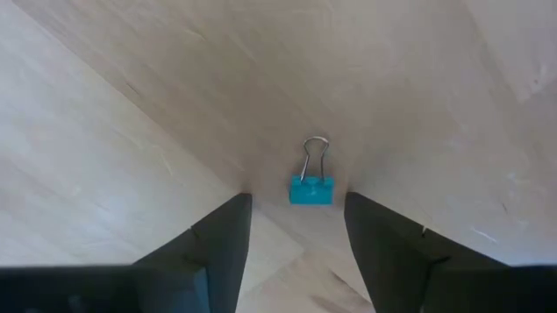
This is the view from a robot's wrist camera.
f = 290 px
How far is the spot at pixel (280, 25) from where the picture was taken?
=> 7.7 centimeters or so.
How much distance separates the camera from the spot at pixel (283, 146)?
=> 9.1 centimeters.
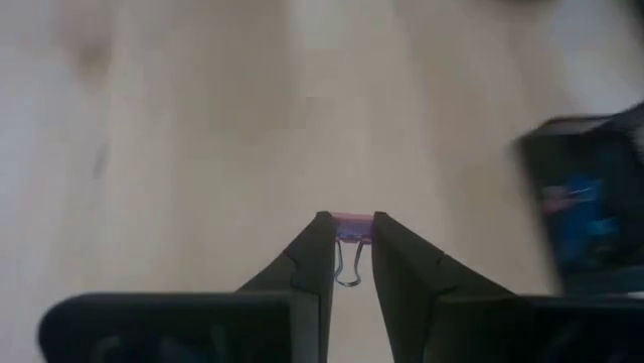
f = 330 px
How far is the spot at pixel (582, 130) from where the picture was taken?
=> 26.0 centimeters or so.
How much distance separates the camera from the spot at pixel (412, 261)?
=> 7.2 centimeters.
